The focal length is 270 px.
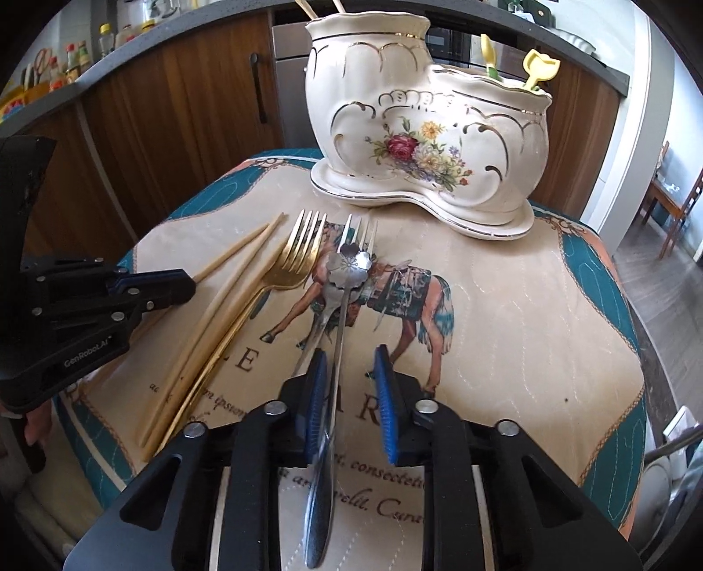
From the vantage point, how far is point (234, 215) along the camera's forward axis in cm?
21.8

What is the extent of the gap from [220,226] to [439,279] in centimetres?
18.0

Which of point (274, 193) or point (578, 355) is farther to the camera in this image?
point (274, 193)

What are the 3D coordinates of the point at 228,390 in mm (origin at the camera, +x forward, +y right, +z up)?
(119, -62, -50)

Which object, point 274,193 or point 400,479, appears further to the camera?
point 274,193

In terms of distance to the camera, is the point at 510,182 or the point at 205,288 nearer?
the point at 510,182

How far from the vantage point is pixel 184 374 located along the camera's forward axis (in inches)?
4.88

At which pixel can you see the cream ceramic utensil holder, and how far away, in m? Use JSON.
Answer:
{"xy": [421, 123], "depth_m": 0.135}

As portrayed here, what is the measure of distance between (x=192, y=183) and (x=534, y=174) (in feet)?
2.081

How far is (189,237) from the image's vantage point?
0.663 feet

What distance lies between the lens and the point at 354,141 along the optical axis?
0.156 meters

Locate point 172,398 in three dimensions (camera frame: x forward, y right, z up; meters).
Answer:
(0.114, -0.097, -0.058)

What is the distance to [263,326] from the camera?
145 millimetres

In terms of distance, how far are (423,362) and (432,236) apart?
9.8 centimetres

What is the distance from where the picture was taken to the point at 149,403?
110mm

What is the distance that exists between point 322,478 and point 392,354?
68mm

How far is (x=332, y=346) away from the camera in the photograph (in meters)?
0.135

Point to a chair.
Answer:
[672,231]

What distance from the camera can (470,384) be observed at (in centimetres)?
11.7
